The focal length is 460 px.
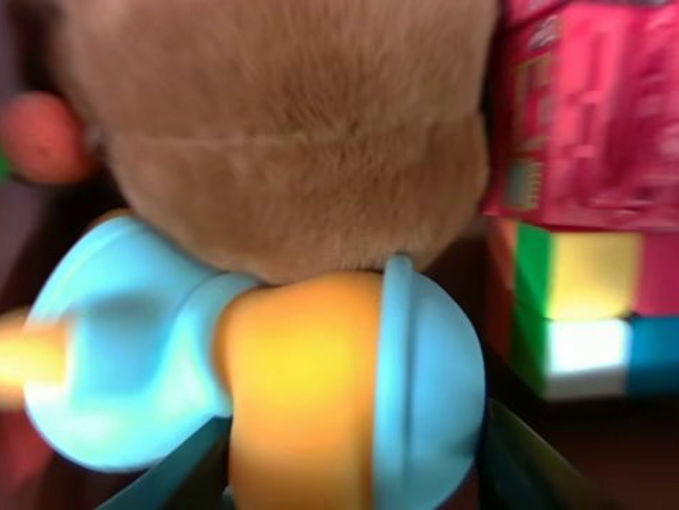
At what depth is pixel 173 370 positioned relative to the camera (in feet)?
0.291

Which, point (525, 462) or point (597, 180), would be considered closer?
point (525, 462)

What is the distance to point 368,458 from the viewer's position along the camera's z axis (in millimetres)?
74

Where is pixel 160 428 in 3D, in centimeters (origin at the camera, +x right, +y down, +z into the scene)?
(-3.4, 3.3, 9.1)

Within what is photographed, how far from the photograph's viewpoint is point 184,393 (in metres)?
0.087

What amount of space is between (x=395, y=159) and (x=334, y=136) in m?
0.013

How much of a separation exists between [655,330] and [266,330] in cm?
10.7

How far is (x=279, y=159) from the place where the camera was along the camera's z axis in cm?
8.8

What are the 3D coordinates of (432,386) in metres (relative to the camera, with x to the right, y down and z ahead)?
(0.016, 0.022, 0.078)

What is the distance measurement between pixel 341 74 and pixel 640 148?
69mm

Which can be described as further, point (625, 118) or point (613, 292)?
point (613, 292)

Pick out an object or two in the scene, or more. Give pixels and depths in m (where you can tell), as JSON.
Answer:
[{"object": "brown plush", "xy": [286, 129]}, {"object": "red box", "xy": [617, 114], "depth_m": 0.095}, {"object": "multicoloured cube", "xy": [610, 312], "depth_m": 0.119}]

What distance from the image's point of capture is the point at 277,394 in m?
0.078

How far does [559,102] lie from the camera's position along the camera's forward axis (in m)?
0.094

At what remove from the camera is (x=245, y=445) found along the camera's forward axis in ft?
0.254

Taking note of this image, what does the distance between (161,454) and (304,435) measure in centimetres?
3.4

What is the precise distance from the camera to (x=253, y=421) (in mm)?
78

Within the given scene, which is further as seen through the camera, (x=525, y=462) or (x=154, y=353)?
(x=154, y=353)
